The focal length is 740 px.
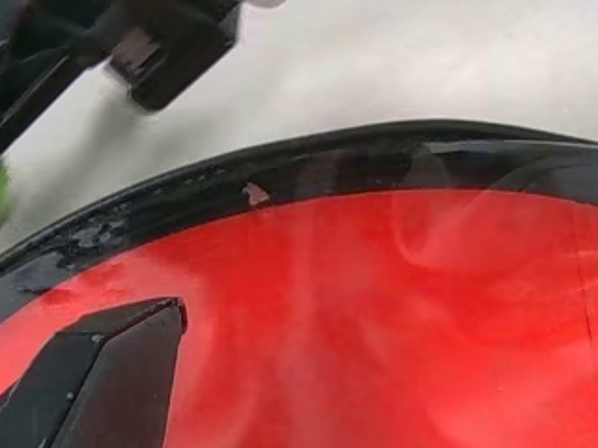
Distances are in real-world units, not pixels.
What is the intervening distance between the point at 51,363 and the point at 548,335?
0.238 ft

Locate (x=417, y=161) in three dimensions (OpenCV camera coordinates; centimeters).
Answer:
(2.4, -1.2, 14.7)

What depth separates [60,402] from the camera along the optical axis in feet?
0.232

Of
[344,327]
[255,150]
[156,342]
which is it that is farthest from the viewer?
[255,150]

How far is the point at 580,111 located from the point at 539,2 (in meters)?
0.050

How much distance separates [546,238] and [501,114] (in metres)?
0.053

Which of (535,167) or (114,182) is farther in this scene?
(114,182)

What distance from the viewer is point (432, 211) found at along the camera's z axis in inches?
5.44

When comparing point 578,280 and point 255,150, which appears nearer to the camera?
point 578,280

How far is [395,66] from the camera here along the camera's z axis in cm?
19.4

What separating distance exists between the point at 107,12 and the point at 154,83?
25 millimetres

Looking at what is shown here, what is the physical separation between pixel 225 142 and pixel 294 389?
0.083 meters

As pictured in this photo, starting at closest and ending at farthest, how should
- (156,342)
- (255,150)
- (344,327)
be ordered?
(156,342), (344,327), (255,150)

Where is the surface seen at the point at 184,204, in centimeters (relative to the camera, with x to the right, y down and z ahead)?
(-2.4, -0.4, 16.2)

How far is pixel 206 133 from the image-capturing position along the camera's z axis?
0.191 meters

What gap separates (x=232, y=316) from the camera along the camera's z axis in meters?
0.138

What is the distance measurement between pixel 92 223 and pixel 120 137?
0.142 ft

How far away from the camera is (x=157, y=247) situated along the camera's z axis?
6.17 inches

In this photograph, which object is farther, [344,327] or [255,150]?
[255,150]

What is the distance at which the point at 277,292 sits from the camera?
0.138m

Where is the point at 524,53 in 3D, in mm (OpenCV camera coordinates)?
(57, -43, 184)

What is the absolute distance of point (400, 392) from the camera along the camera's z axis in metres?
0.113

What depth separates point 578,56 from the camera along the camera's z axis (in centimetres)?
17.6
